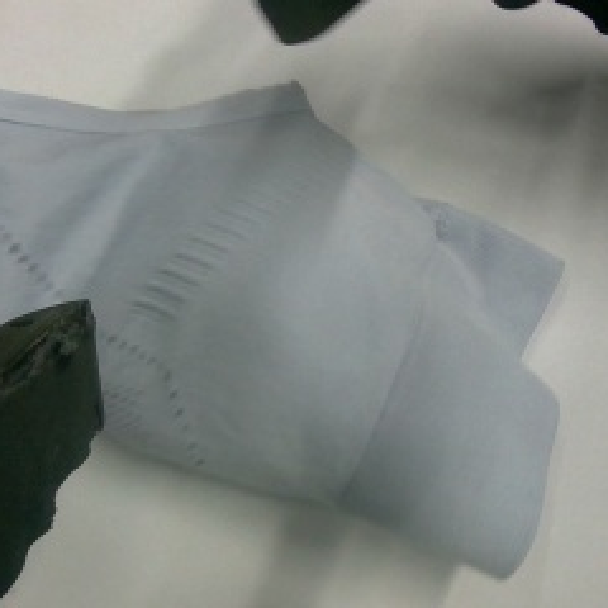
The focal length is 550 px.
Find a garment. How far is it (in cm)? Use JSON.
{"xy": [226, 196], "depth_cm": 19.9}
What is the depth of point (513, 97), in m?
0.315
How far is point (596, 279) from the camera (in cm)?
25.9
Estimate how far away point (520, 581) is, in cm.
19.5
